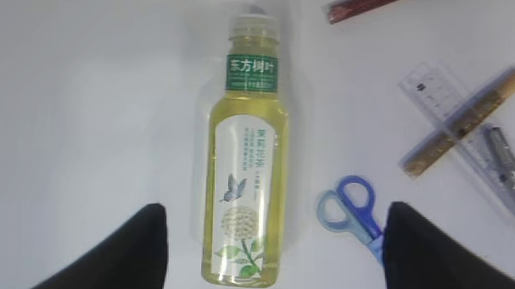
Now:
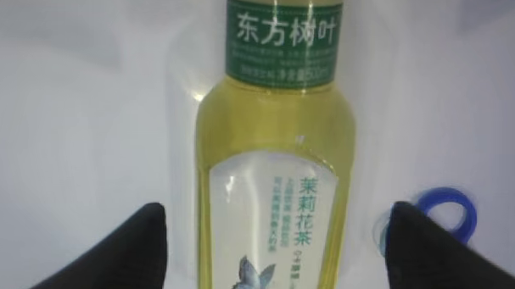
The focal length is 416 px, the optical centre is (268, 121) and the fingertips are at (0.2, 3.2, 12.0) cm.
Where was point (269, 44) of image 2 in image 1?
[243, 71]
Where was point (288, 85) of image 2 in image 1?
[252, 89]
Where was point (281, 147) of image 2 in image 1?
[249, 114]
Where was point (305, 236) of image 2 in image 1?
[261, 162]
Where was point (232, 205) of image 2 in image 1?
[224, 143]
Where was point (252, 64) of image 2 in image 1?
[236, 81]
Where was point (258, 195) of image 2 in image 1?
[237, 138]
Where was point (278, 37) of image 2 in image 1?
[247, 67]
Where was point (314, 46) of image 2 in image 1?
[263, 72]
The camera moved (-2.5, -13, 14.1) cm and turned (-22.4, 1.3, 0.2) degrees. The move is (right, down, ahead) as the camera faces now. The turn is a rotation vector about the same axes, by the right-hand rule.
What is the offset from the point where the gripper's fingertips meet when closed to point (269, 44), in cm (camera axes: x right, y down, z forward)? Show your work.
In image 1: (243, 71)
Lens distortion: small
With the camera's turn undone = (243, 71) rotated by (22.4, -1.3, -0.2) degrees = (229, -112)
Shift in y = -112 - 44 = -156 px
Pixels from centre = -112 - 121 = -233 px
Depth = (focal length × move down - pixels from centre × move ahead) / shift = (416 × (-13) - (-233) × 14.1) / (-156) = (-5408 - (-3285.3)) / (-156) = -2122.7 / (-156) = 13.6 cm
Right of the camera = (x - centre x) × depth / focal length = (269 - 268) × 13.6 / 416 = 0.0 cm
Down from the camera = (y - centre y) × depth / focal length = (44 - 121) × 13.6 / 416 = -2.5 cm
From the fingertips = (right, down, depth) - fingertips = (0.0, -2.5, 13.6) - (0.2, 3.2, 12.0) = (-0.2, -5.7, 1.6) cm
Would the fingertips close on that exact spot? no
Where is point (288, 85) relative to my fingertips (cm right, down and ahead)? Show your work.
In image 1: (252, 89)
Lens distortion: small
With the camera's turn undone = (252, 89) rotated by (22.4, -1.3, -0.2) degrees = (240, -89)
Shift in y = -89 - 85 = -174 px
Pixels from centre = -89 - 121 = -210 px
Depth = (focal length × move down - pixels from centre × move ahead) / shift = (416 × (-13) - (-210) × 14.1) / (-174) = (-5408 - (-2961)) / (-174) = -2447 / (-174) = 14.1 cm
Right of the camera = (x - centre x) × depth / focal length = (288 - 268) × 14.1 / 416 = 0.7 cm
Down from the camera = (y - centre y) × depth / focal length = (85 - 121) × 14.1 / 416 = -1.2 cm
From the fingertips = (right, down, depth) - fingertips = (0.7, -1.2, 14.1) - (0.2, 3.2, 12.0) = (0.5, -4.4, 2.1) cm
Would the fingertips close on that exact spot? no
